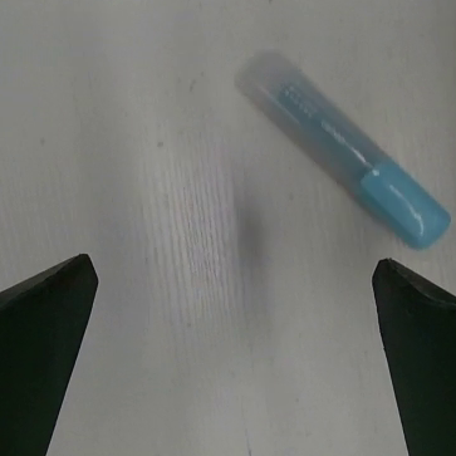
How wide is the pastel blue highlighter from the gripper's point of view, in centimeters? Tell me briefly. 2.4 centimetres
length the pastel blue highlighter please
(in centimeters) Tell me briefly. Estimated 12.2 centimetres.
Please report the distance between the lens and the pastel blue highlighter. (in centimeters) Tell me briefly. 22.6 centimetres.
